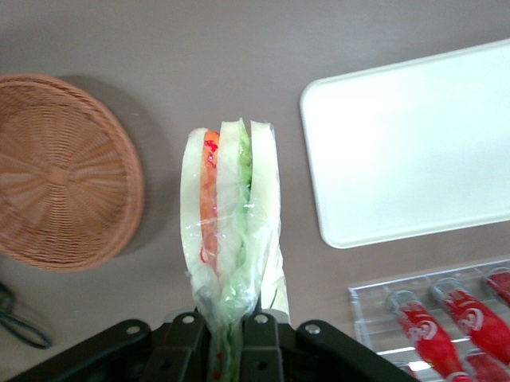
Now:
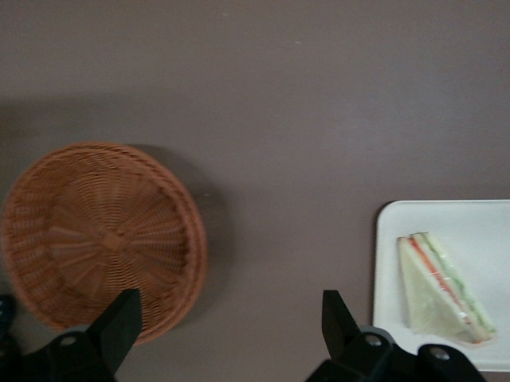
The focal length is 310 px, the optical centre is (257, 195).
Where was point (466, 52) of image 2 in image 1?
out of view
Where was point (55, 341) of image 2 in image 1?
on the gripper
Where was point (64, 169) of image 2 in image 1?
out of view
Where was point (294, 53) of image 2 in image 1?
out of view
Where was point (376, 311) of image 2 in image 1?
[316, 194]
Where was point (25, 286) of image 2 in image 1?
out of view
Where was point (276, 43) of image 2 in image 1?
out of view
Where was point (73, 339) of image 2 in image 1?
on the gripper
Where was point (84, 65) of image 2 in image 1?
out of view
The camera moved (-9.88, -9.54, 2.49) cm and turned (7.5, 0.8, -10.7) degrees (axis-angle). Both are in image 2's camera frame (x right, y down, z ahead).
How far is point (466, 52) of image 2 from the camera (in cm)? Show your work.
Match in image 1: out of view, so can't triangulate
Depth by eye ≈ 41.4 cm
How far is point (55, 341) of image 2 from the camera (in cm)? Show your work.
Match in image 1: it moves with the camera, so can't triangulate
Depth by eye ≈ 10.2 cm
